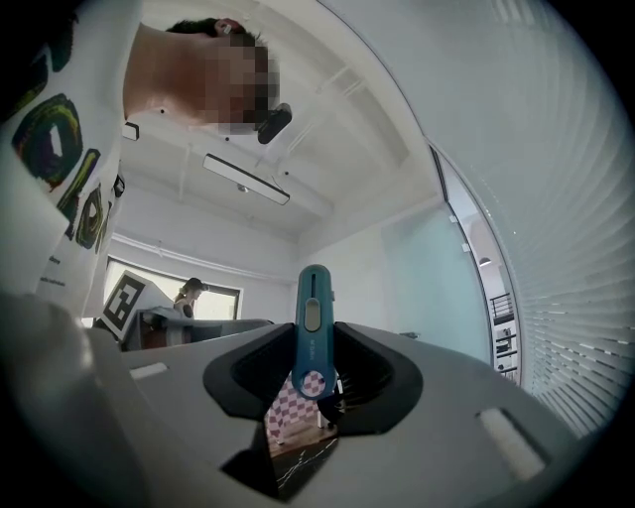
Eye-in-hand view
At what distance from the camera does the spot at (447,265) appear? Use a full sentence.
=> The depth at the spot at (447,265) is 4.3 ft.
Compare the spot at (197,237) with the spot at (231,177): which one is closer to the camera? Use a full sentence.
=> For the spot at (197,237) versus the spot at (231,177), closer to the camera is the spot at (231,177).
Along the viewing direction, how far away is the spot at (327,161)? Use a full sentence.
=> The picture puts the spot at (327,161) at a depth of 7.6 ft.
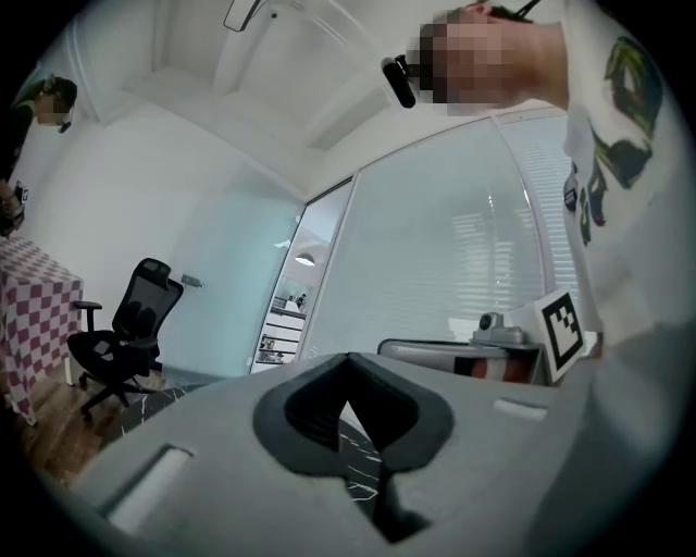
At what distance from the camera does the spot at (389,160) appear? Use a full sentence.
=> The depth at the spot at (389,160) is 3.5 ft.
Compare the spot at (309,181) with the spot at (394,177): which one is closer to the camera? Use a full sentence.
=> For the spot at (309,181) versus the spot at (394,177), closer to the camera is the spot at (394,177).
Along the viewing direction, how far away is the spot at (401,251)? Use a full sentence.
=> The picture puts the spot at (401,251) at a depth of 2.5 ft.
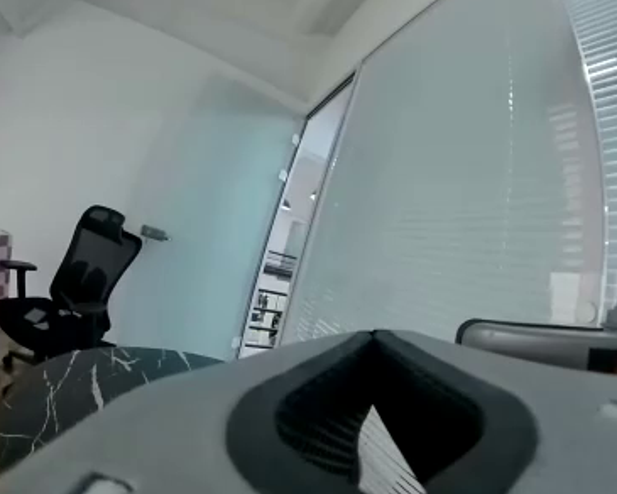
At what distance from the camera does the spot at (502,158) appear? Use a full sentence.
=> The depth at the spot at (502,158) is 1.4 ft.
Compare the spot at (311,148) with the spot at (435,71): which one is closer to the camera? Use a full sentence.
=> For the spot at (311,148) versus the spot at (435,71), closer to the camera is the spot at (435,71).
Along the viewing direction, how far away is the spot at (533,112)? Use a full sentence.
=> The picture puts the spot at (533,112) at a depth of 1.2 ft.
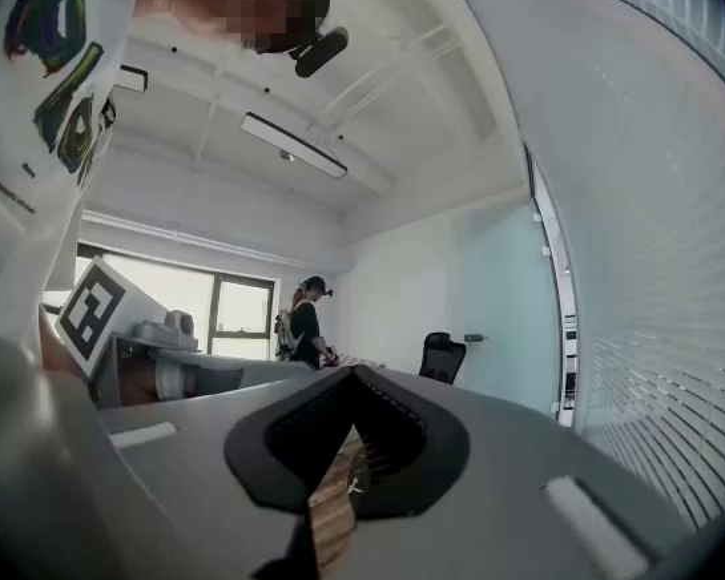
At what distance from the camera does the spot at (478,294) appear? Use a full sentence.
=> The depth at the spot at (478,294) is 6.5 ft.
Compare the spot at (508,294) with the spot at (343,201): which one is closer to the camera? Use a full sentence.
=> For the spot at (508,294) versus the spot at (343,201), closer to the camera is the spot at (508,294).
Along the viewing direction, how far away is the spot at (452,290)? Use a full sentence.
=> The picture puts the spot at (452,290) at a depth of 7.2 ft.
